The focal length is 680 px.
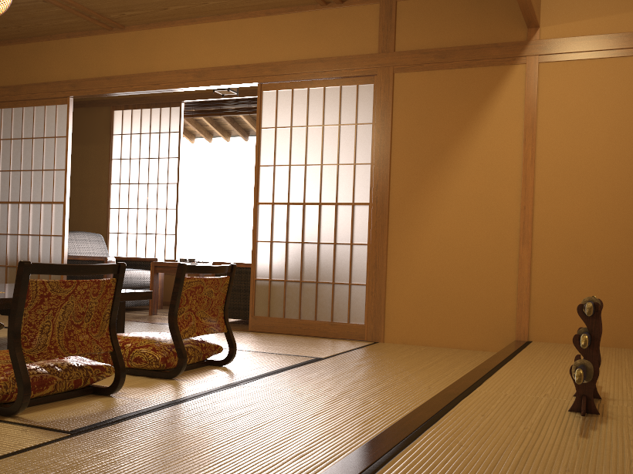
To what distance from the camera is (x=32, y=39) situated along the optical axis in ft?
20.9

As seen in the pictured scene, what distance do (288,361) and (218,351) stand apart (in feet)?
1.43

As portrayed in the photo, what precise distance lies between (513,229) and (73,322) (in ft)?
9.79

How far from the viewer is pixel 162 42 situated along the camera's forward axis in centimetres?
578

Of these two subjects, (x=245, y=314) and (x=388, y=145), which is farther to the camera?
(x=245, y=314)

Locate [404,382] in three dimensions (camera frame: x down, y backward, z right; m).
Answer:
(0.71, -3.29, 0.43)

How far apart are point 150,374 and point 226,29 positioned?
3.25 m

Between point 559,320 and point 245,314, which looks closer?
point 559,320

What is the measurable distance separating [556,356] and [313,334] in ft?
6.37

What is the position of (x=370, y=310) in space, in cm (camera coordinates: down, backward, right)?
(54, -492, 39)

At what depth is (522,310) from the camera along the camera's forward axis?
14.7 ft

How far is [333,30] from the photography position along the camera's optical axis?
16.9 ft

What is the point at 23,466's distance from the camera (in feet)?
6.07

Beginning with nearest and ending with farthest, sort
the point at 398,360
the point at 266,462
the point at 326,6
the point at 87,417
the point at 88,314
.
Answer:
the point at 266,462 < the point at 87,417 < the point at 88,314 < the point at 398,360 < the point at 326,6

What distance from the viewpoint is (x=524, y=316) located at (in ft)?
14.7

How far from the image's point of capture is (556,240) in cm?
442

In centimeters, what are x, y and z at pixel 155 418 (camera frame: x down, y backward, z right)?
(65, -242, -57)

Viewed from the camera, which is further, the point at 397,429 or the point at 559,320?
the point at 559,320

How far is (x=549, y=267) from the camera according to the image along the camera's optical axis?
4436 mm

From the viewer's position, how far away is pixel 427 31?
485 centimetres

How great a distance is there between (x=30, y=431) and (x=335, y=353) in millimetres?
2284

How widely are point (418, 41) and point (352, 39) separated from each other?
0.51 m

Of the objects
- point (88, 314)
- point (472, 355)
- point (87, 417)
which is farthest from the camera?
point (472, 355)
